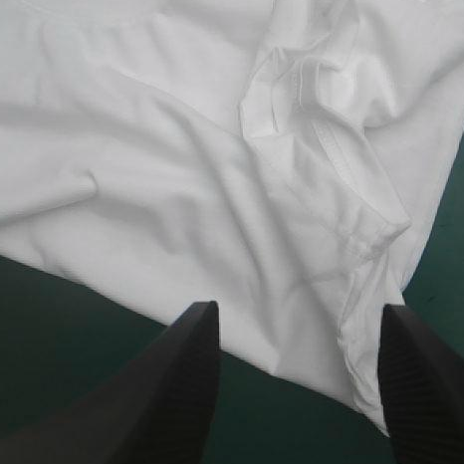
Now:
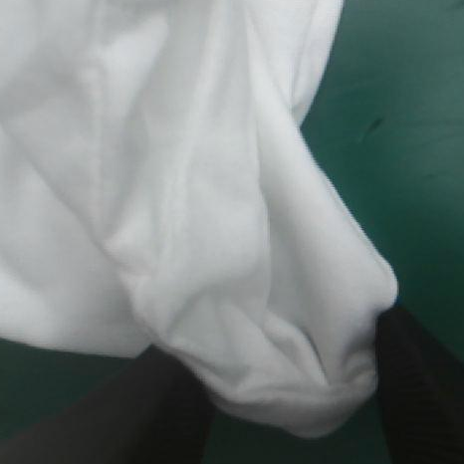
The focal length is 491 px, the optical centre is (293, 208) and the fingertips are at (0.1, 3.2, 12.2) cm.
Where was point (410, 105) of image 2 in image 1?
[445, 293]
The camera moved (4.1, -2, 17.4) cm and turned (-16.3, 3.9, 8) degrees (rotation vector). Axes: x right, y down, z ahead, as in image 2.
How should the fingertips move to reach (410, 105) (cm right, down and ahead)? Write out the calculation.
In image 1: (445, 293)
Lens distortion: small
Without the rotation = (445, 293) rotated by (16.3, -3.9, -8) degrees = (409, 133)
Disparity in y = 133 − 105 = 28 px
Pixels from centre = 133 − 208 = -75 px
Depth = (focal length × move down − pixels from centre × move ahead) / disparity = (491 × (-2) − (-75) × 17.4) / 28 = (-982 − (-1305)) / 28 = 323 / 28 = 11.5 cm
Right of the camera = (x − centre x) × depth / focal length = (410 − 293) × 11.5 / 491 = 2.7 cm
Down from the camera = (y − centre y) × depth / focal length = (105 − 208) × 11.5 / 491 = -2.4 cm
From the fingertips = (right, down, depth) − fingertips = (2.7, -2.4, 11.5) − (0.1, 3.2, 12.2) = (2.6, -5.6, -0.7) cm
Between the fingers? no
